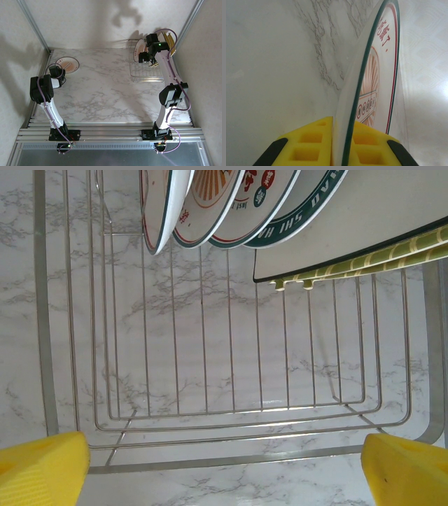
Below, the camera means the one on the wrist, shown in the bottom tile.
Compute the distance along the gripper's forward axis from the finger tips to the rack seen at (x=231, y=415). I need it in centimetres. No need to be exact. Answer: Approximately 18 centimetres.
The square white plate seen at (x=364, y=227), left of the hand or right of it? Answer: Right.
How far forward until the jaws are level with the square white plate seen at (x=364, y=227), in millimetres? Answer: Approximately 147 millimetres.
